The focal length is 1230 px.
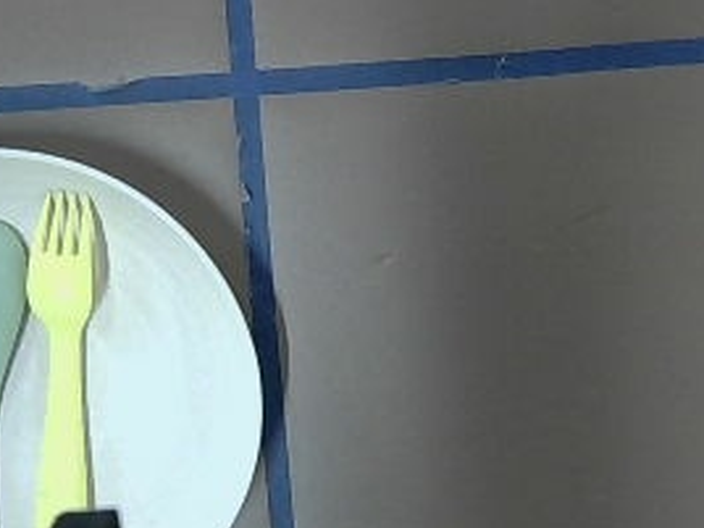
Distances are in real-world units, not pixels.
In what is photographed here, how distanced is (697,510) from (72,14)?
314mm

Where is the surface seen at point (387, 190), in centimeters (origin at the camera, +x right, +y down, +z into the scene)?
(1.4, -2.8, 47.4)

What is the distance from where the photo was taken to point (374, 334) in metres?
0.487

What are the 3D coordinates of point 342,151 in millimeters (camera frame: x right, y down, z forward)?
(-3, -43, 472)

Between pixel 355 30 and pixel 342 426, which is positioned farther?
pixel 342 426

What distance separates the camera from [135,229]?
1.579 ft

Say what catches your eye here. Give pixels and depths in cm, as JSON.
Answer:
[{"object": "pale-yellow fork", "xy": [64, 376], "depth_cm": 49.0}]

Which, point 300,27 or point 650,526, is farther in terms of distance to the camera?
point 650,526

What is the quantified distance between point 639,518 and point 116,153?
10.01 inches

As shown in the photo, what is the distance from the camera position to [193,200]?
0.479m

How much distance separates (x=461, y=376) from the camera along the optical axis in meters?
0.488

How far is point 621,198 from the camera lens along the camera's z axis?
0.470m

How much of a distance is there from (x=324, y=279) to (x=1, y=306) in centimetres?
12.7

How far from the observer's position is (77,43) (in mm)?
468

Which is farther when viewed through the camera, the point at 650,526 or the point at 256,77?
the point at 650,526

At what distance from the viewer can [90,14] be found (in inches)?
18.33

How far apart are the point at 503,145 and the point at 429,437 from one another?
121mm

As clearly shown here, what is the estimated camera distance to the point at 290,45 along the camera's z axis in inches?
18.27
